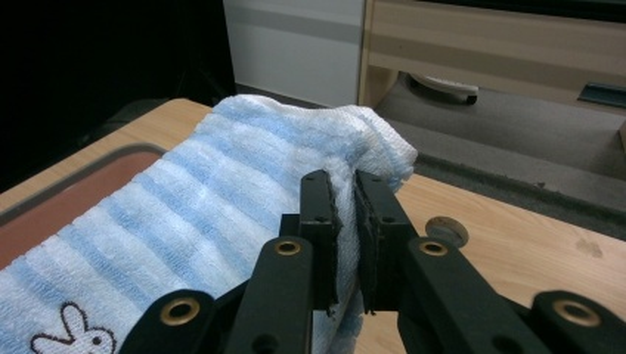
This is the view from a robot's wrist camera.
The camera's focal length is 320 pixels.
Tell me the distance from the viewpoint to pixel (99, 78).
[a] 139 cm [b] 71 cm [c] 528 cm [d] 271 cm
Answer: a
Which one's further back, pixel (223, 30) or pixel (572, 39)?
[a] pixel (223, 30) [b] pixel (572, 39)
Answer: a
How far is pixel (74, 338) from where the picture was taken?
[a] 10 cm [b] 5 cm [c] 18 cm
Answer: a
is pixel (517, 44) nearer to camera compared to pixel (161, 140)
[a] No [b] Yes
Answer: a
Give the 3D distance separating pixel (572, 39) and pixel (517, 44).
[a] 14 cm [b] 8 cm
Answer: a
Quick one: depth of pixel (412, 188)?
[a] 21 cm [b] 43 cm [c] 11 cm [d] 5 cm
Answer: b
